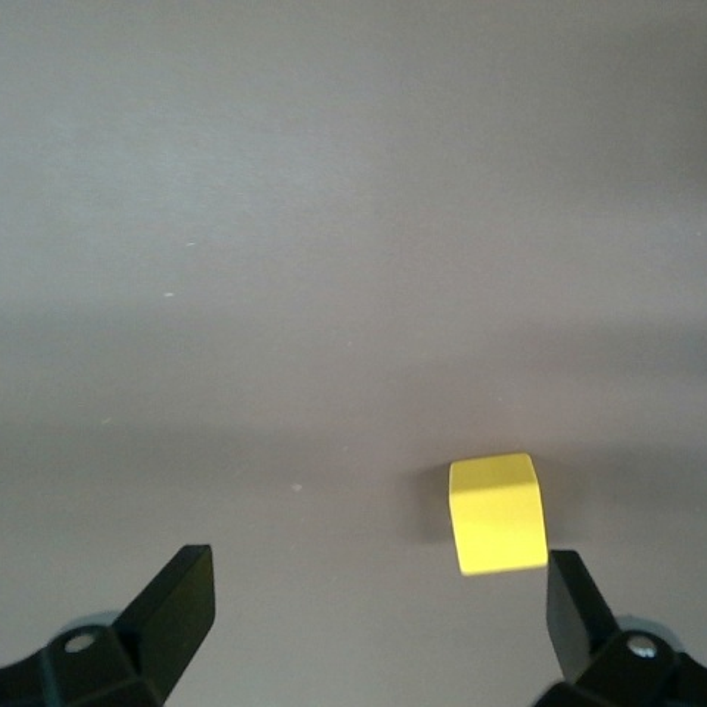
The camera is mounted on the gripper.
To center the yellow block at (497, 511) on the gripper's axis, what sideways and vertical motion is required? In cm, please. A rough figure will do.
5 centimeters right; 4 centimeters down
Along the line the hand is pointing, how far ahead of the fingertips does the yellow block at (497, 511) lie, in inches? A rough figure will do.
5 inches
